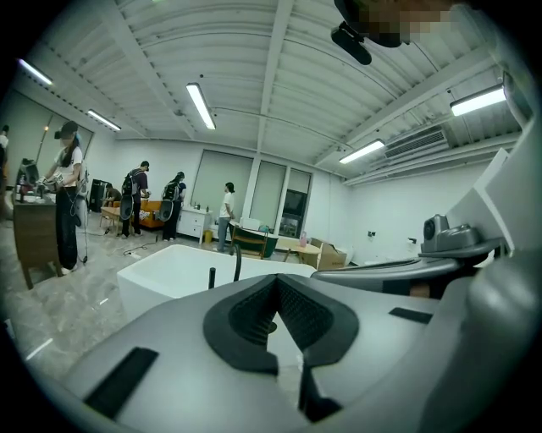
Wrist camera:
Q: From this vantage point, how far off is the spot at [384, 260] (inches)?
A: 80.9
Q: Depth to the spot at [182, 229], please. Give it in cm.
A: 258.8
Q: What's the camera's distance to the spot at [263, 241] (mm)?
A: 2512
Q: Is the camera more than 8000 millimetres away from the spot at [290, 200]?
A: no
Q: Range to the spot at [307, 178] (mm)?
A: 3733
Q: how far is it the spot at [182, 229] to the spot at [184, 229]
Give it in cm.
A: 4.4
